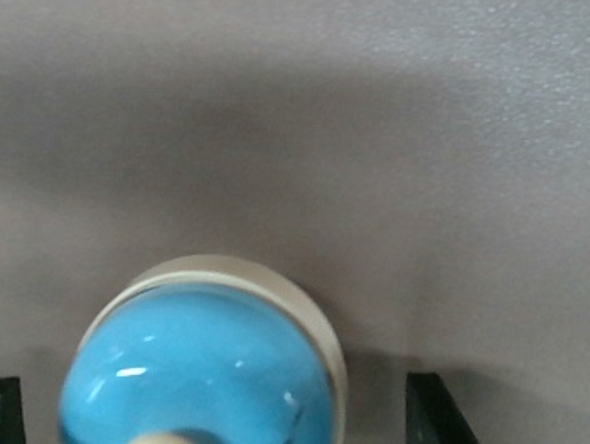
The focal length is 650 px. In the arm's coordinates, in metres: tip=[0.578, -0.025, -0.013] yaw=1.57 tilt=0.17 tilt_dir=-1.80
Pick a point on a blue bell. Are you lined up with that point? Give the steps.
Blue bell: pixel (201, 419)
Going straight down, the gripper lands at: (213, 387)
Gap right in the image ≈ 0.007 m
Gap up in the image ≈ 0.013 m, after correcting for the viewing angle (in raw pixels, the point is below the landing spot)
Image right, in the arm's axes = (cos(yaw), sin(yaw)) = (cos(1.57), sin(1.57)) = (0.001, 1.000)
Image up, in the arm's axes = (-sin(yaw), cos(yaw)) = (-1.000, 0.001)
Move = gap right × image right + gap up × image up = 0.007 × (0.001, 1.000) + 0.013 × (-1.000, 0.001) = (-0.013, 0.007) m
New position = tip + move = (0.578, -0.025) + (-0.013, 0.007) = (0.565, -0.018) m
Length of the move = √((-0.013)² + 0.007²) = 0.015 m
Lined up (within 0.02 m)? 0.015 < 0.02, so yes
